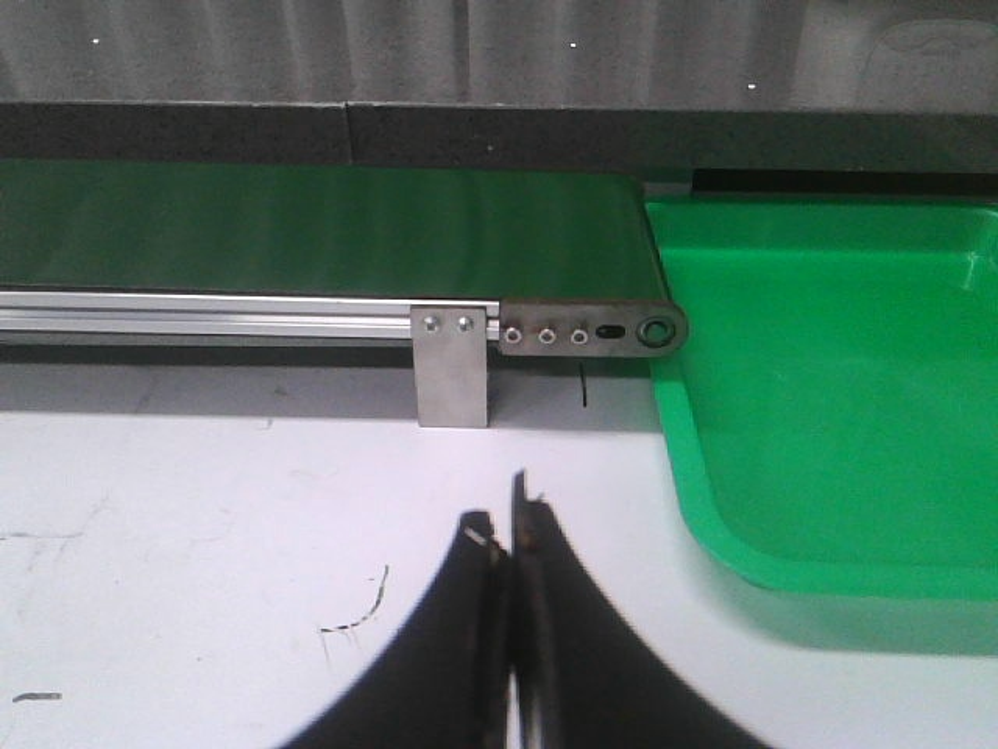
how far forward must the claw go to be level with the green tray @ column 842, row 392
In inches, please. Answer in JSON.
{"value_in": 10.6}
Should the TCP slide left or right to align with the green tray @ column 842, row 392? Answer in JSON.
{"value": "right"}
